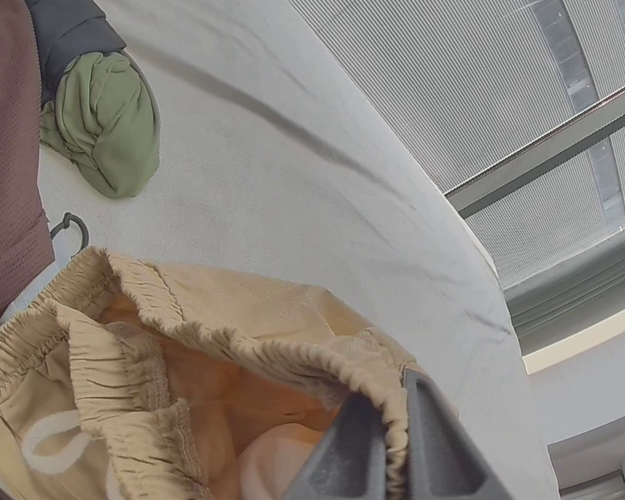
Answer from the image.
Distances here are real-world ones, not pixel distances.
point column 610, row 437 to point column 500, row 233 straight line: 1.67 metres.
point column 461, row 11 vs point column 610, row 437 closest: Point column 461, row 11.
Euclidean distance point column 178, row 172 to point column 201, row 255: 0.09 metres.
point column 201, row 255 depth: 0.30 metres.
camera-to-point column 529, row 305 distance: 1.63 metres.
point column 178, row 172 camera depth: 0.31 metres.
direct distance point column 591, row 417–point column 529, row 305: 0.79 metres.
point column 591, row 417 depth: 1.26 metres.
